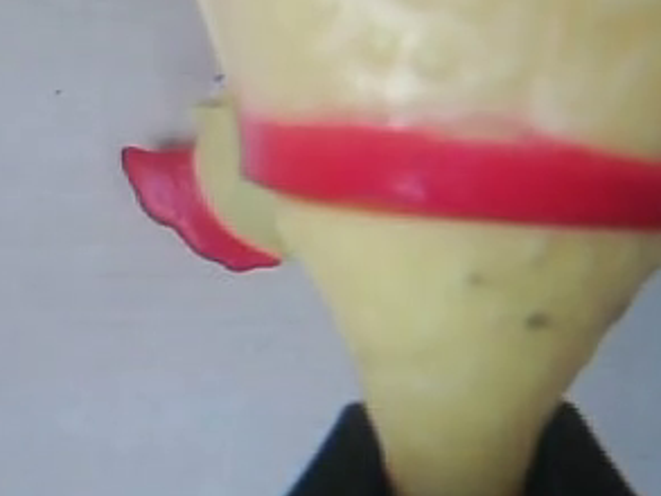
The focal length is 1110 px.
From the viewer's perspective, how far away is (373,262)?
93mm

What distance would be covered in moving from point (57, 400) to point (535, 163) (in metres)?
0.239

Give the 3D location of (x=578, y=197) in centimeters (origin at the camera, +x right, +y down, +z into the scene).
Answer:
(1.9, -0.4, 8.5)

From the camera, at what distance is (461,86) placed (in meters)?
0.082

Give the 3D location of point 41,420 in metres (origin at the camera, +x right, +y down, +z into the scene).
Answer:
(-0.074, 0.044, 0.302)

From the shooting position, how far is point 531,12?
79mm

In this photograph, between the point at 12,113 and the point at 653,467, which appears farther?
the point at 653,467

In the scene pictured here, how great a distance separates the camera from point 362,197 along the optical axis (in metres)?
0.089

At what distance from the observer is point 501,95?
0.082m

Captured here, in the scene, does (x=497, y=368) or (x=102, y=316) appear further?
(x=102, y=316)

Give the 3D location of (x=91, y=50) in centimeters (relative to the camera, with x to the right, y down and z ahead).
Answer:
(-5.9, -5.0, 28.5)

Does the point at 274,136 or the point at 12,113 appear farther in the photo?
the point at 12,113

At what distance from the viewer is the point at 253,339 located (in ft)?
1.013

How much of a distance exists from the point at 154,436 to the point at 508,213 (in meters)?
0.237

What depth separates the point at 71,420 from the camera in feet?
0.996

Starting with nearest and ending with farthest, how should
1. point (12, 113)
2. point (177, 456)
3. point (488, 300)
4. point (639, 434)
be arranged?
point (488, 300) < point (12, 113) < point (177, 456) < point (639, 434)

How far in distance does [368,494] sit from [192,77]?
209 mm

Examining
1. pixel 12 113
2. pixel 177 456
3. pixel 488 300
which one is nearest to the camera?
pixel 488 300

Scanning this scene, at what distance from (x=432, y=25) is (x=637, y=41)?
15 mm

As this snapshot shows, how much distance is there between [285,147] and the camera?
0.303 ft

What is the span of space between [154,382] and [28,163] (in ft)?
0.217

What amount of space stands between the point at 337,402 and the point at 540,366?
0.226m

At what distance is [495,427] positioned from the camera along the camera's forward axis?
0.315 feet
